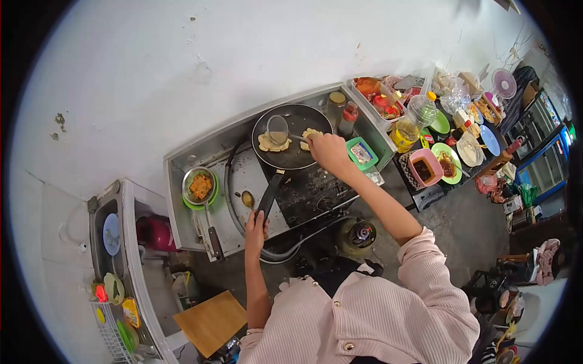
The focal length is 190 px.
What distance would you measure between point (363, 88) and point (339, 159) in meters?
0.484

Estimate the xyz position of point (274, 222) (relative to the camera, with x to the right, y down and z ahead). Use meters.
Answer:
(-0.075, 0.128, 0.661)

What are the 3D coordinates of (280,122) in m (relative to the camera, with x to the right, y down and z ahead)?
(-0.046, -0.195, 0.542)

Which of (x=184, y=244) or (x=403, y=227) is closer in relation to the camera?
(x=403, y=227)

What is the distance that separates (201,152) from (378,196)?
2.368 ft

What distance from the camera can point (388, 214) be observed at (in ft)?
1.050

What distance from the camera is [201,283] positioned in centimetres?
114.0

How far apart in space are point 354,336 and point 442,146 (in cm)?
83.5

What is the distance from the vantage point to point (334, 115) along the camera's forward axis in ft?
2.382

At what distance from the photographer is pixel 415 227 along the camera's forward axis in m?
0.299

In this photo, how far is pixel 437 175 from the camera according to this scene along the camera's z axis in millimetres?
582

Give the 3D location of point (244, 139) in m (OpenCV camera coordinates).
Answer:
(-0.224, -0.208, 0.781)

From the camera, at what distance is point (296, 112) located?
617 millimetres

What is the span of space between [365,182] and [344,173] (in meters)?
0.046

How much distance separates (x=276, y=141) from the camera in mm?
589

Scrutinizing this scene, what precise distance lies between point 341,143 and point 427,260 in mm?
280

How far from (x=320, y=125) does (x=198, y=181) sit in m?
0.519

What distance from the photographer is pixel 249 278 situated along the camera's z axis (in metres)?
0.374

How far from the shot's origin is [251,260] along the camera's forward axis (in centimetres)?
38.3
